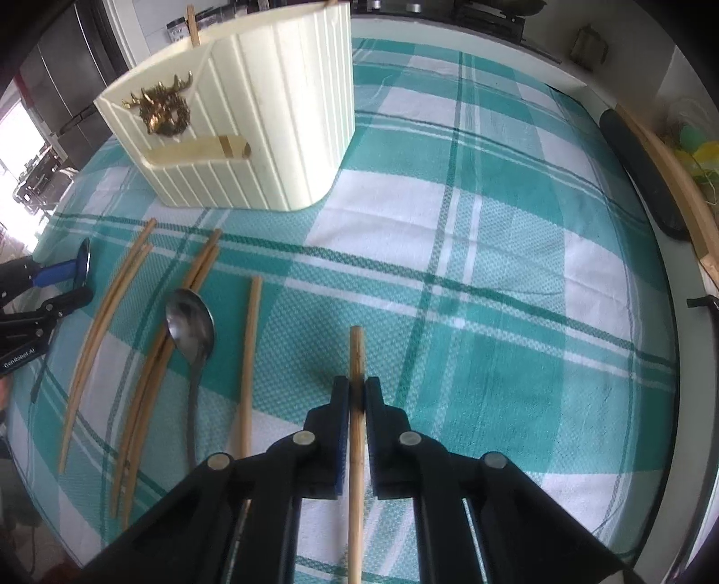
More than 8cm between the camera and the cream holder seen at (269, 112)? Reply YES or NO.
YES.
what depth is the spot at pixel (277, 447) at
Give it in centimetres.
7.3cm.
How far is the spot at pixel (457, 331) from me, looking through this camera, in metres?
0.144m.
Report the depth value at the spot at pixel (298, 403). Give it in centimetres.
13.3cm.
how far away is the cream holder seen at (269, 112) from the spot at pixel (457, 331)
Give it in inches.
5.9in.
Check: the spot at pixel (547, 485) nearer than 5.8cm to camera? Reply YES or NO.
NO.
